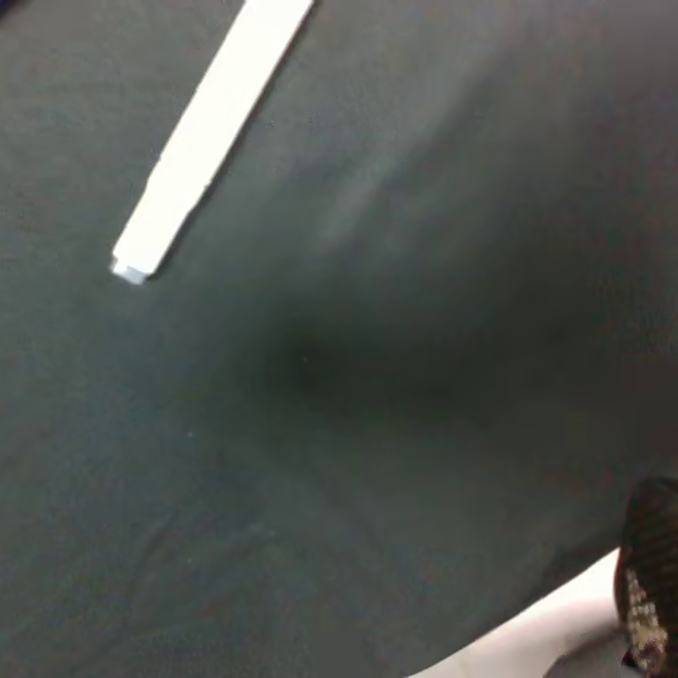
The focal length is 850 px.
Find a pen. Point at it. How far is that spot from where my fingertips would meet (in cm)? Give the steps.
Where the fingertips would meet: pixel (257, 552), depth ≈ 12.4 cm
Pen: pixel (213, 127), depth ≈ 25.6 cm
Forward = object depth - fingertip depth = 25.6 - 12.4 = 13.2 cm
Right of the fingertips ≈ -0.9 cm
Down from the fingertips ≈ -9.4 cm
Total distance = sqrt(forward^2 + right^2 + down^2) = sqrt(13.2^2 + (-0.9)^2 + (-9.4)^2) = 16.2 cm
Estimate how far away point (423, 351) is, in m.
0.28
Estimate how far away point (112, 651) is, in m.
0.29
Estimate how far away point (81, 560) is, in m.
0.28
